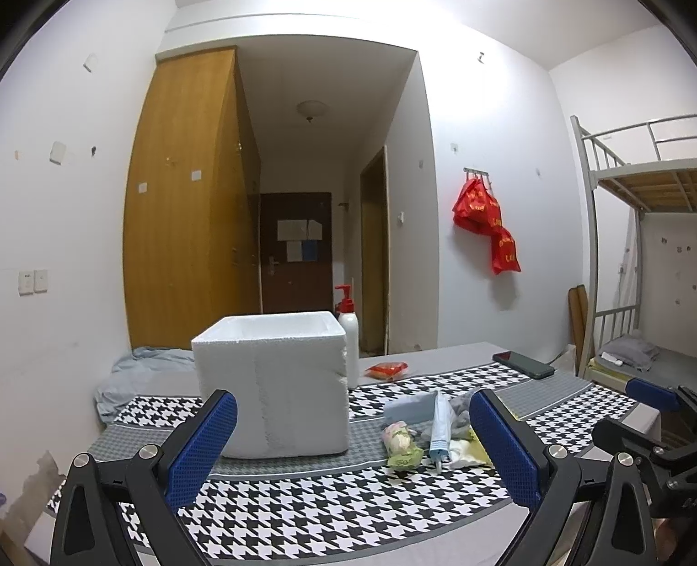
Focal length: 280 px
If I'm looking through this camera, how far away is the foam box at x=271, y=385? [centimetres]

29.2 centimetres

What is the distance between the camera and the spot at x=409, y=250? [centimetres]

196.4 centimetres

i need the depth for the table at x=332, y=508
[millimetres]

217 millimetres

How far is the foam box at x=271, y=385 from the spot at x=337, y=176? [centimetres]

414.6 centimetres

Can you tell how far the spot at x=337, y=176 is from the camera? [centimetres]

405.9 centimetres

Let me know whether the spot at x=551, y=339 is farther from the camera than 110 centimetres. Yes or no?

Yes

